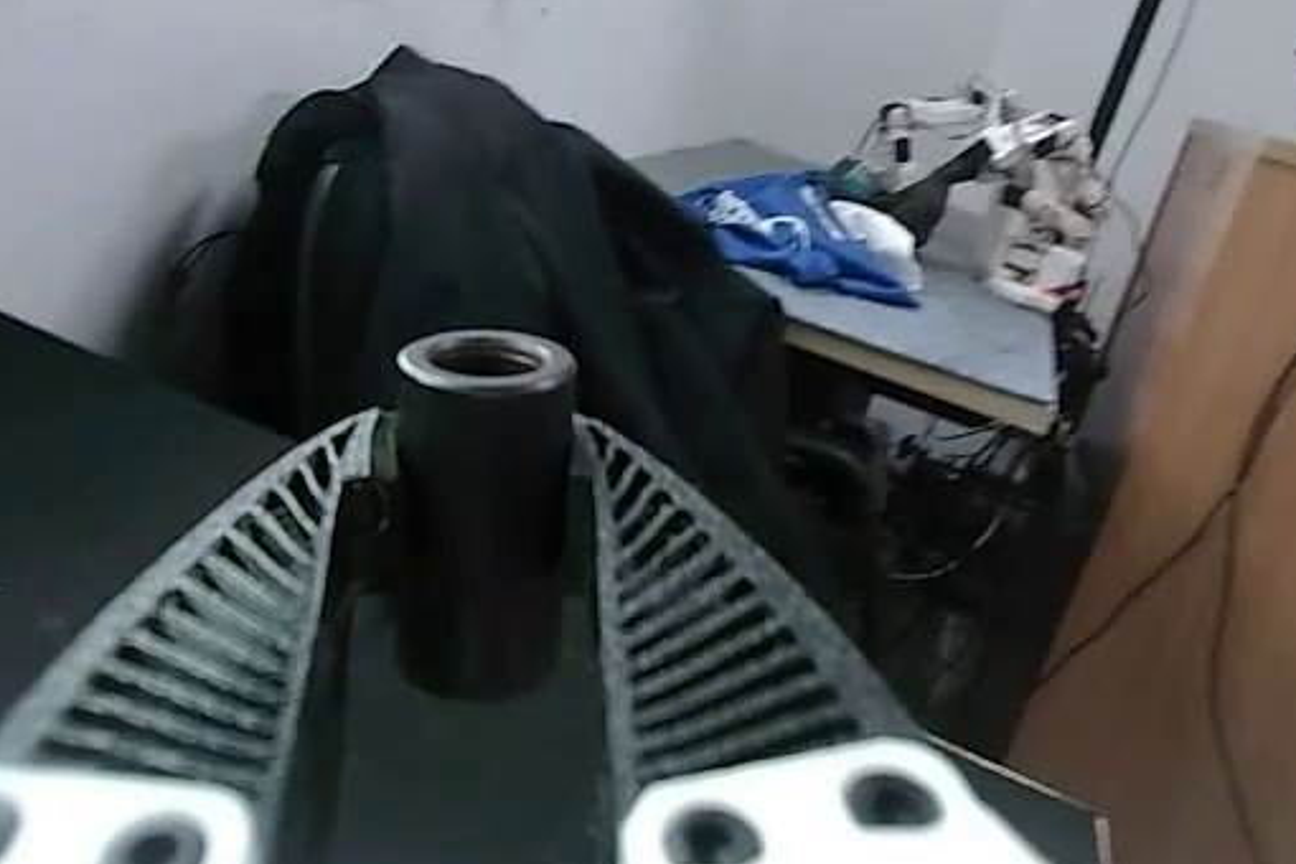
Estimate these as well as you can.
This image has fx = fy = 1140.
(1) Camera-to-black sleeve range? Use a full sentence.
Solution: In this image, the depth of the black sleeve is roughly 13 centimetres.
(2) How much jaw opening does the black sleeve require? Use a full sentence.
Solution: The real width of the black sleeve is roughly 2 centimetres.
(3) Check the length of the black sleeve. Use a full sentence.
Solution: The true length of the black sleeve, not its pixel size, is 4 centimetres.
